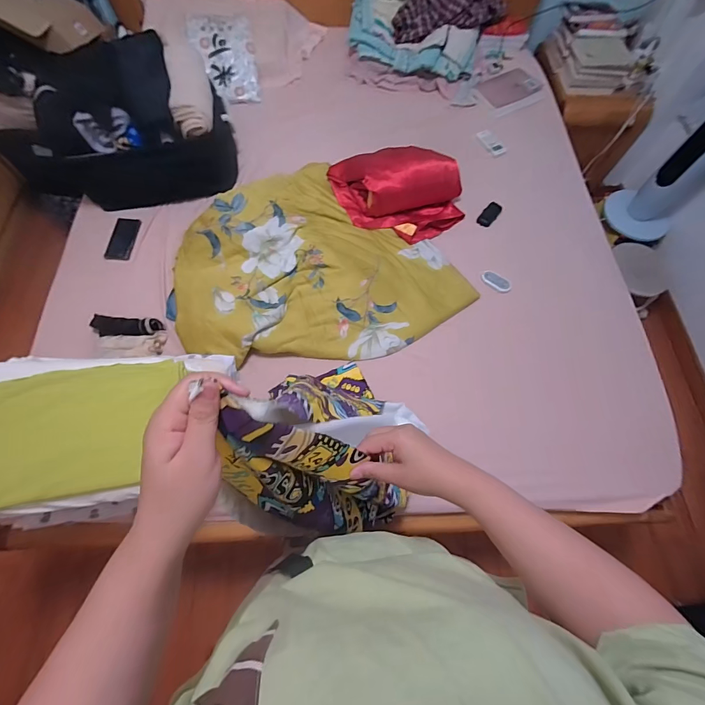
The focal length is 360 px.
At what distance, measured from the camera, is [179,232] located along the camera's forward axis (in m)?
1.179

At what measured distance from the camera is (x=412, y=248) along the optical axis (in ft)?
3.796

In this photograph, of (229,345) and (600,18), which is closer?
(229,345)

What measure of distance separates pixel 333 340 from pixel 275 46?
1.262 m

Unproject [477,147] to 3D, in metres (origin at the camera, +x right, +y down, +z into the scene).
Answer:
(0.485, -0.797, 1.417)

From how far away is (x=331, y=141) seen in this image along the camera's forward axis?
150.7 cm

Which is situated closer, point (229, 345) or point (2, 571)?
point (229, 345)

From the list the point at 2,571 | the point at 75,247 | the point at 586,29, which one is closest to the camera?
the point at 75,247

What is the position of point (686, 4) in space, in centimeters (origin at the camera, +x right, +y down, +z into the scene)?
(124.7, -130.2, 136.1)

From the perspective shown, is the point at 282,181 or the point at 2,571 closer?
the point at 282,181

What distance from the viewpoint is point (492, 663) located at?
0.234 meters

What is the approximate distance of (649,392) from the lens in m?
1.019

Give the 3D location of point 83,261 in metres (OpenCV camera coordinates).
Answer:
(-0.822, -0.279, 1.112)

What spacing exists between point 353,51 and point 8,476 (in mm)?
1737

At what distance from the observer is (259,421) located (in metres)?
0.295

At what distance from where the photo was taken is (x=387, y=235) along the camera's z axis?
118.5 centimetres

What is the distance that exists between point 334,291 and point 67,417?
67.7 centimetres

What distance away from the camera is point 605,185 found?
1976 mm

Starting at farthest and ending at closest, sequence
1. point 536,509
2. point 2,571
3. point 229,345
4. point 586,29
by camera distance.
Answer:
point 586,29
point 2,571
point 229,345
point 536,509

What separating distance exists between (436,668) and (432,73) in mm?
1840

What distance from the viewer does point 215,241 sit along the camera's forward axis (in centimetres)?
106.7

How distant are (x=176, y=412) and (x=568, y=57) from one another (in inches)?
81.21

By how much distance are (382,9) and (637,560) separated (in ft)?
7.412
